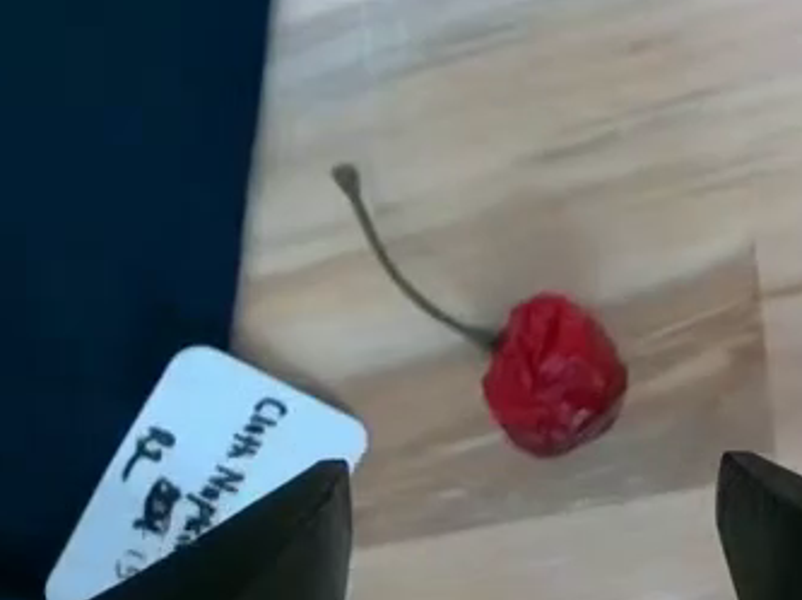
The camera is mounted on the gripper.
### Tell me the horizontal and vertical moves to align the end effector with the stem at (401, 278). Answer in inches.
Left by 0.8 inches, up by 1.0 inches.

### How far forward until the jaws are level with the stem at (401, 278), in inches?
0.9 inches.

